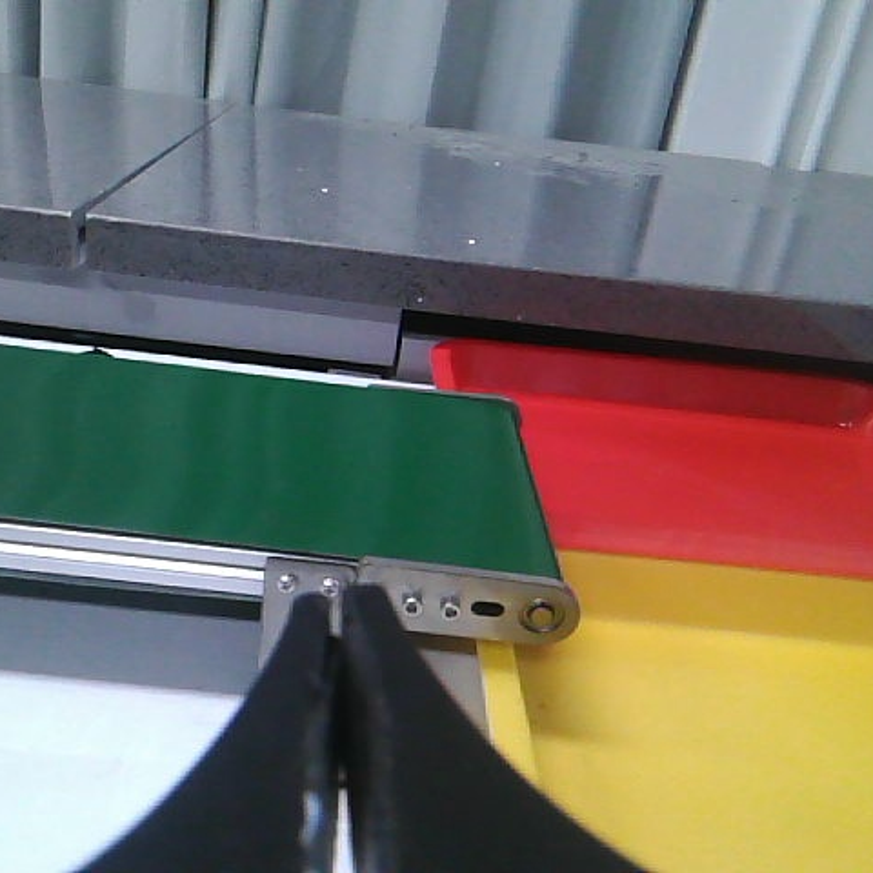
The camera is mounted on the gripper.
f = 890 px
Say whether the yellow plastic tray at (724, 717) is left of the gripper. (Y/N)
N
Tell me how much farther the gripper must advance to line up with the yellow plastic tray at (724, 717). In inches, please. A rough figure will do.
~8 in
